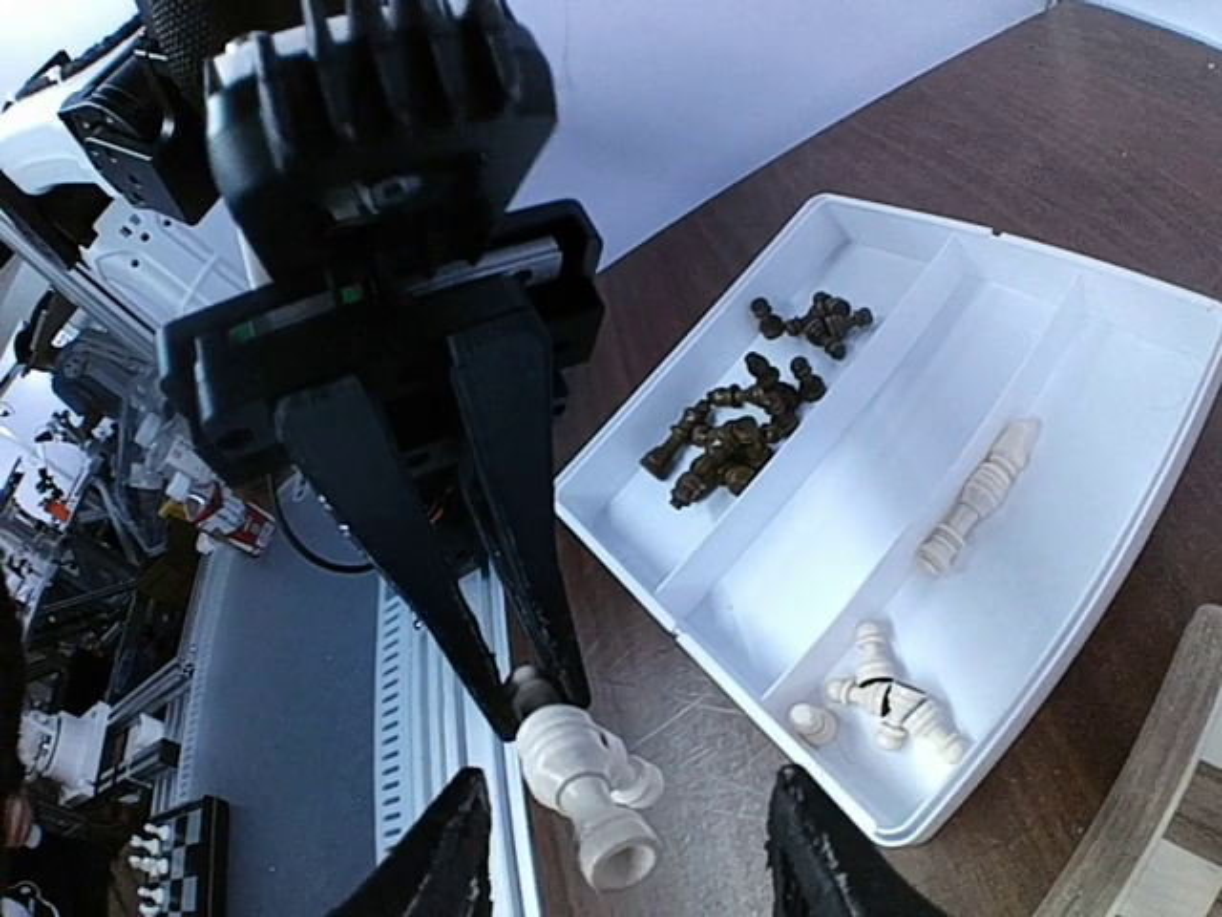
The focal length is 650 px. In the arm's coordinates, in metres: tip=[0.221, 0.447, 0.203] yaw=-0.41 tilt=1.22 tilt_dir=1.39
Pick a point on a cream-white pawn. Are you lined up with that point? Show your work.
Cream-white pawn: at (816, 725)
Going straight down, the gripper lands at: (630, 800)
Gap right in the picture ≈ -0.012 m (as if seen from straight overhead; perspective puts the point's pixel right of the landing spot)
Gap up in the picture ≈ 0.056 m
Picture right, in the arm's axes = (cos(yaw), sin(yaw)) = (cos(-0.41), sin(-0.41)) = (0.917, -0.399)
Picture up, in the arm's axes = (-sin(yaw), cos(yaw)) = (0.399, 0.917)
Move = gap right × picture right + gap up × picture up = -0.012 × (0.917, -0.399) + 0.056 × (0.399, 0.917) = (0.011, 0.056) m
Goal = tip + move = (0.221, 0.447) + (0.011, 0.056) = (0.232, 0.503) m
Length of the move = √(0.011² + 0.056²) = 0.057 m
Lined up (within 0.02 m)? 0.057 ≥ 0.02, so no
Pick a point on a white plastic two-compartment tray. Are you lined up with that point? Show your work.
White plastic two-compartment tray: at (999, 329)
Going straight down, the gripper lands at: (630, 800)
Gap right in the picture ≈ 0.132 m
Gap up in the picture ≈ 0.232 m
Picture right, in the arm's axes = (cos(yaw), sin(yaw)) = (cos(-0.41), sin(-0.41)) = (0.917, -0.399)
Picture up, in the arm's axes = (-sin(yaw), cos(yaw)) = (0.399, 0.917)
Move = gap right × picture right + gap up × picture up = 0.132 × (0.917, -0.399) + 0.232 × (0.399, 0.917) = (0.214, 0.160) m
Goal = tip + move = (0.221, 0.447) + (0.214, 0.160) = (0.435, 0.607) m
Length of the move = √(0.214² + 0.160²) = 0.267 m
Lined up (within 0.02 m)? 0.267 ≥ 0.02, so no
